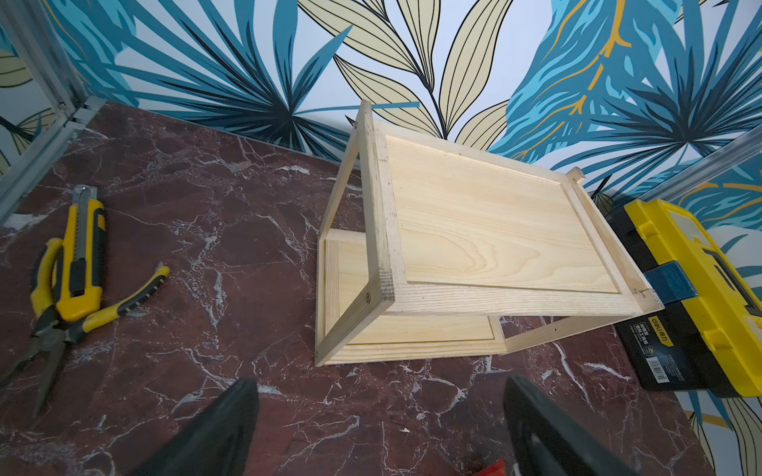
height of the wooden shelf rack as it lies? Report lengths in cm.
approx. 23.0 centimetres

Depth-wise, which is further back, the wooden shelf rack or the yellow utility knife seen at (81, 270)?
the yellow utility knife

